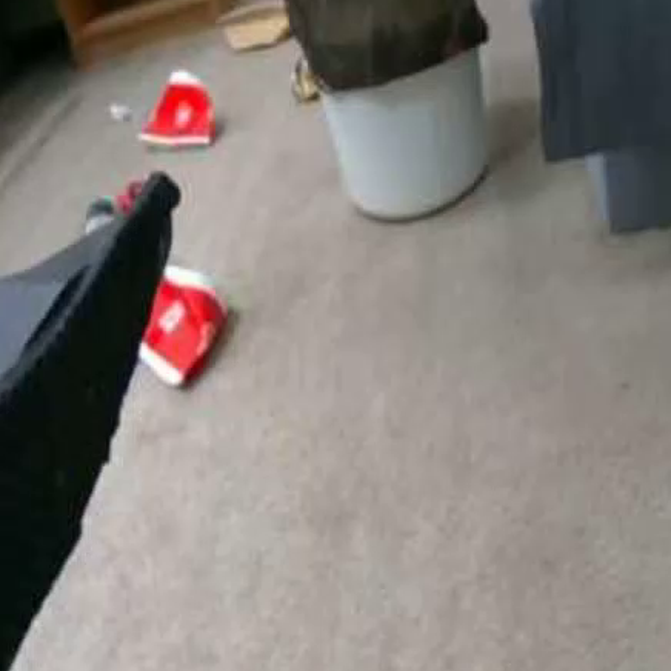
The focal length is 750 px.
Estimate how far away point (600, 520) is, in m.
0.569
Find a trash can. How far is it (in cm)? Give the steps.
Position in the image: (388, 22)
Edges: (315, 78), (487, 35)
Size in pixels = sqrt((487 - 315)^2 + (78 - 35)^2) = 177 px
Physical size ≈ 21.1 cm
Distance from the camera = focal length * physical size / size in pixels = 750 * 21.1 / 177 = 89.4 cm
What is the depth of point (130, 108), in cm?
156.6
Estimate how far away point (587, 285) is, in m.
0.785
